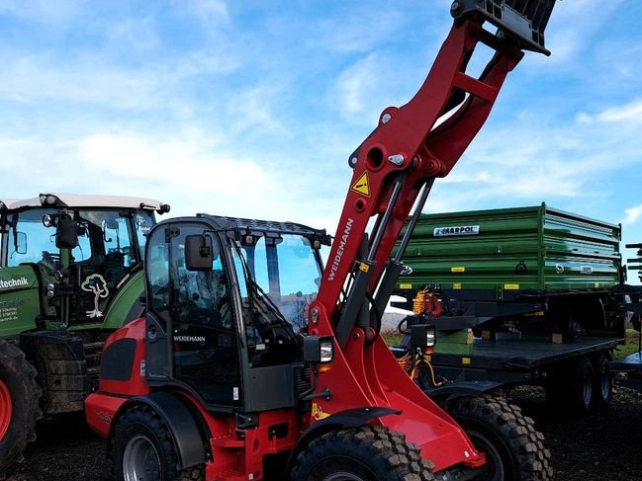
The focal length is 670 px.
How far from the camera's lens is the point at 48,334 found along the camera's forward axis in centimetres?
715

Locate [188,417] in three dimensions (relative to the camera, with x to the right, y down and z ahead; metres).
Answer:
(-0.95, 1.27, 4.76)

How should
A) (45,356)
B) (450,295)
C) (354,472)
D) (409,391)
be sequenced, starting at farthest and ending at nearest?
(450,295) > (45,356) > (409,391) > (354,472)

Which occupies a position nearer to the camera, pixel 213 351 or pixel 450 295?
pixel 213 351

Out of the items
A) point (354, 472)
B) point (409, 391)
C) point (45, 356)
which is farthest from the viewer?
point (45, 356)

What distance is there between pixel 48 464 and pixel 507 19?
5.92 meters

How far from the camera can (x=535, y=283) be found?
8169 mm

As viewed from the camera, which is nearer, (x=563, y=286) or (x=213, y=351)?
(x=213, y=351)

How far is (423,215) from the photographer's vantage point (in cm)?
951

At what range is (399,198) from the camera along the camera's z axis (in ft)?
14.2

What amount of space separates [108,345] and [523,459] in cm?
360

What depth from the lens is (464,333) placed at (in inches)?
317

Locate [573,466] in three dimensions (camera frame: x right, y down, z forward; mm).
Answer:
(2491, 2239, 6562)

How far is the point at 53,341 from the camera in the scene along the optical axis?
6.97 meters

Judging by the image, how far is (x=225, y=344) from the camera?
466 cm

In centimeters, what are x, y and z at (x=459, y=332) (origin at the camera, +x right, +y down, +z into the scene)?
(167, 111, 808)

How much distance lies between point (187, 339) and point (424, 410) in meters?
1.83

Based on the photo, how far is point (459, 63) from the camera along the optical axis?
411cm

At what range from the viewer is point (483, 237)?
28.6 ft

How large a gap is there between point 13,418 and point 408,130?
4.58 m

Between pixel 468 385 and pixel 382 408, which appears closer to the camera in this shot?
pixel 382 408

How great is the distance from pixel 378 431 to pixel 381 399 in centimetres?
52

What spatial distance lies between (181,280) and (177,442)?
3.92ft
